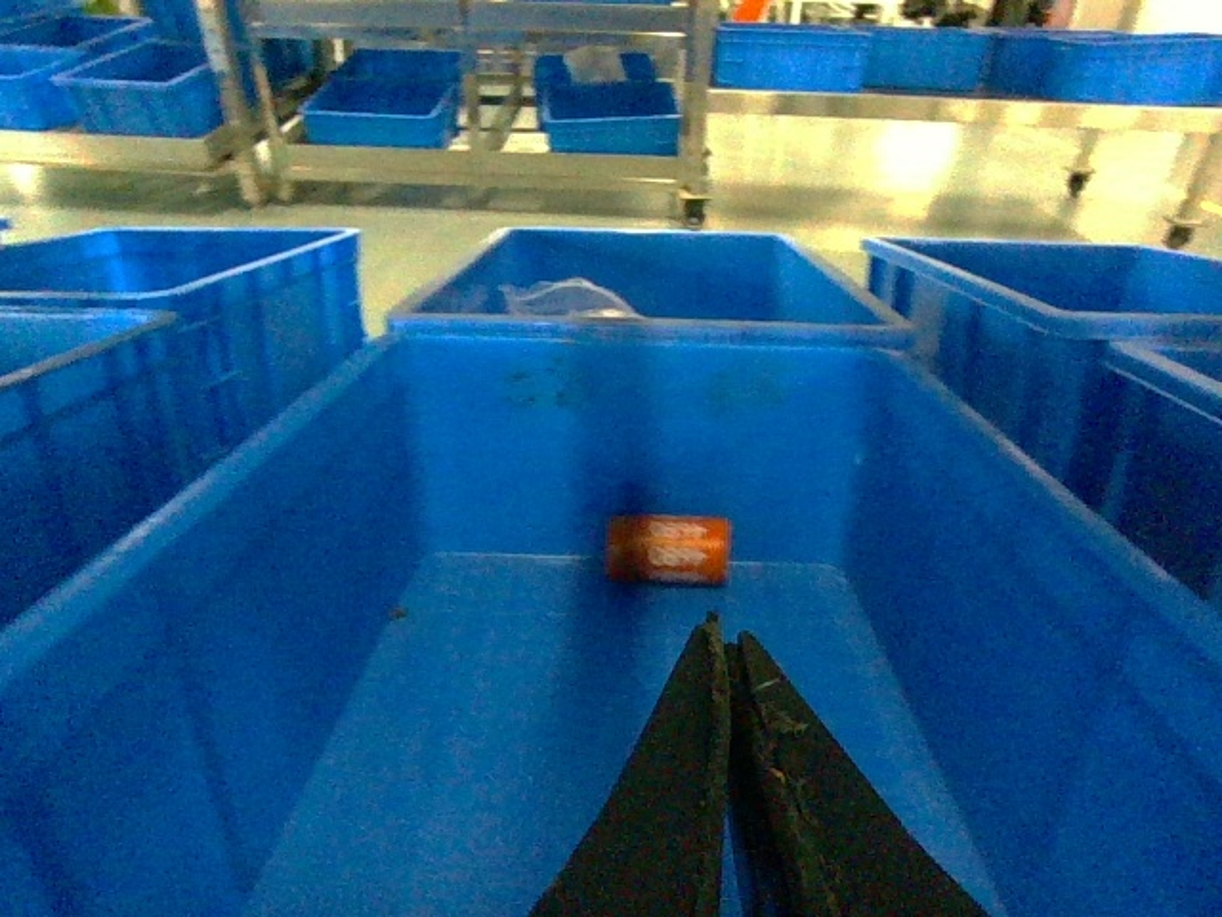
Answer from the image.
1. Tell me how far into the scene the orange cap at (671, 551) sits, measured from the camera. I need it in mm. A rough figure will do.
480
2. What would a ruler say the orange cap at (671, 551) is, lengthwise in mm? A rough figure will do.
78
3. the orange cap at (671, 551) how wide
I need it in mm. A rough figure will do.
43
4. How far off is the blue crate at (230, 572) from the orange cap at (671, 551) in mm? A rough figure will do.
266
